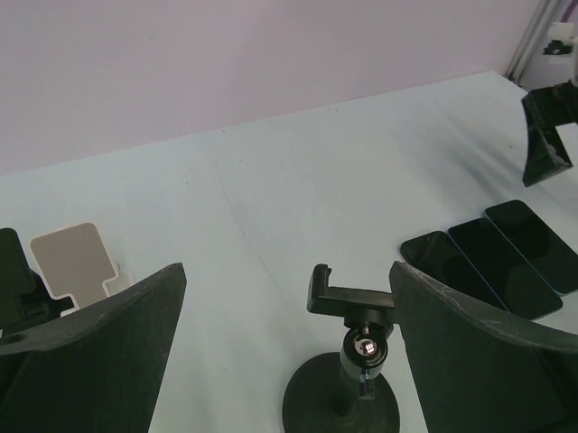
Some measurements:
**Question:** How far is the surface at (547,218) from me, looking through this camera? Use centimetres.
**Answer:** 50.8 centimetres

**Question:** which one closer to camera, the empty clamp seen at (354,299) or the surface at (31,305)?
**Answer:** The empty clamp seen at (354,299)

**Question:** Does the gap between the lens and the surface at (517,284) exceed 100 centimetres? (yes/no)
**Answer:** No

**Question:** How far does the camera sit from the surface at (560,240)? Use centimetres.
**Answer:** 47.4 centimetres

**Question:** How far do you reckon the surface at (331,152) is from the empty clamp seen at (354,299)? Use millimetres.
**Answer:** 427 millimetres

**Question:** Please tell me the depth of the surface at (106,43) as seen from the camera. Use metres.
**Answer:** 0.492 metres

